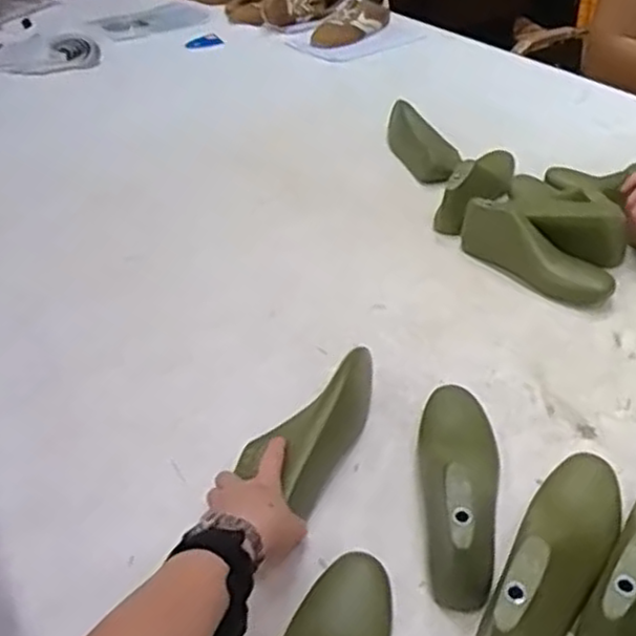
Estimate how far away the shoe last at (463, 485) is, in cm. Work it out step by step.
Opposite edges: (457, 386), (457, 611)
True span ≈ 20.6 cm
Span in pixels = 611 - 386 = 225 px
Focal length ≈ 740 px
Distance = focal length * true span / span in pixels = 740 * 20.6 / 225 = 67.8 cm
